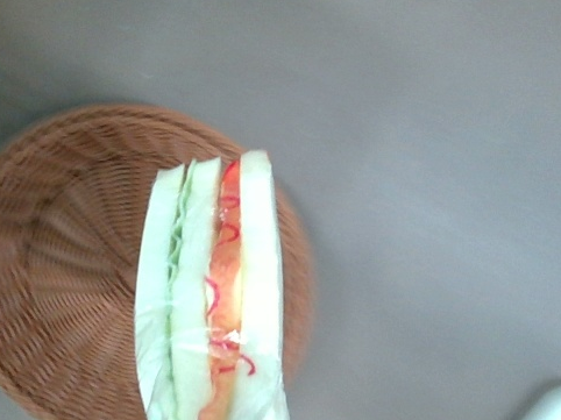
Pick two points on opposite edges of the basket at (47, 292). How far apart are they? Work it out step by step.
Real size ≈ 27.2 cm
Edge pixels: (29, 412), (125, 105)
Apparent size = sqrt((125 - 29)^2 + (412 - 105)^2) = 322 px
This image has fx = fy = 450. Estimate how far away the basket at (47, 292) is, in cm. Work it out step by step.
Depth = focal length * real size / apparent size = 450 * 27.2 / 322 = 38.0 cm
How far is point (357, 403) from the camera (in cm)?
44.4
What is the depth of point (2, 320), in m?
0.399
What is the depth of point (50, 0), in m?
0.375
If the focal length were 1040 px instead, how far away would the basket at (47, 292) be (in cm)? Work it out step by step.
Depth = focal length * real size / apparent size = 1040 * 27.2 / 322 = 87.9 cm
